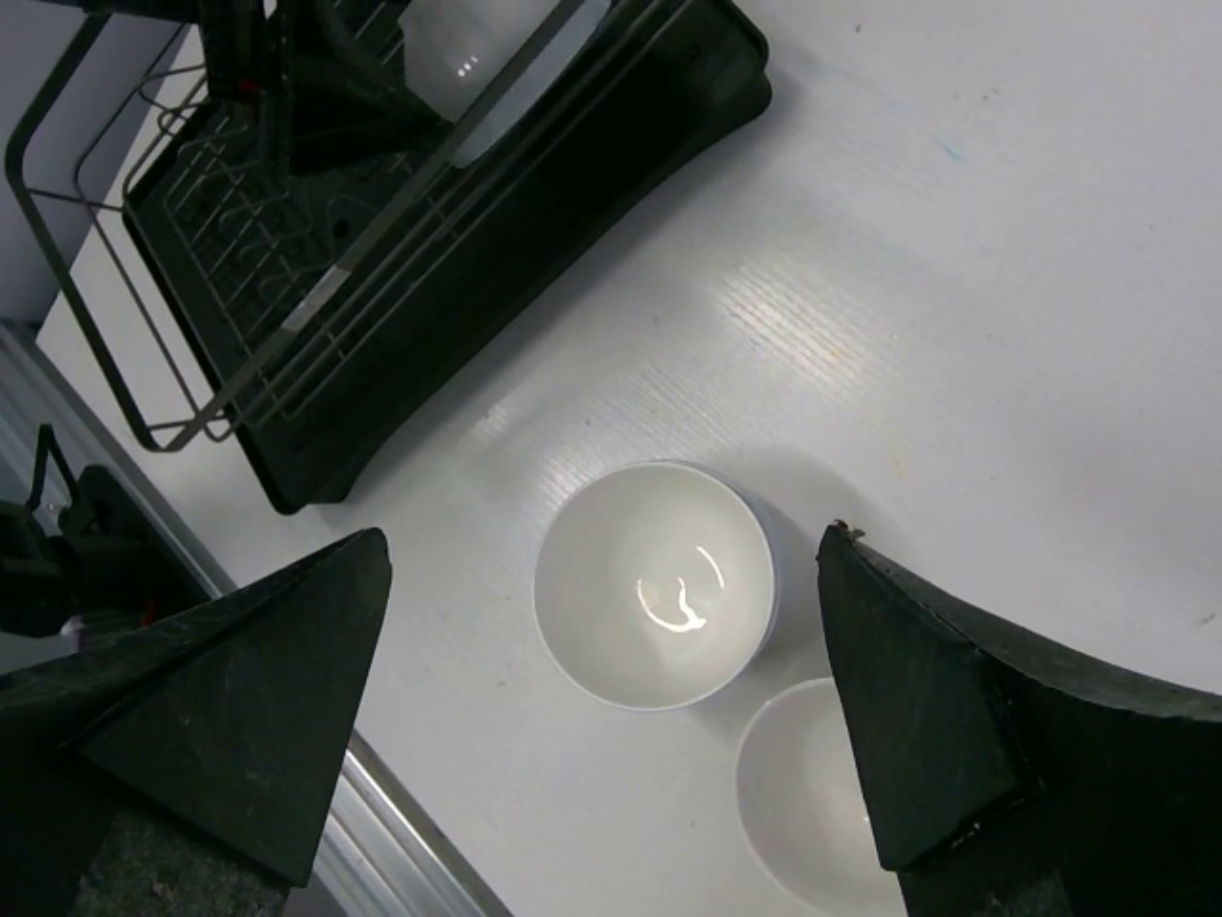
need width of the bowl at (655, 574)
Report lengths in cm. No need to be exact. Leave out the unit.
12
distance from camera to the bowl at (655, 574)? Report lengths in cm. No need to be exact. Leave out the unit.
43
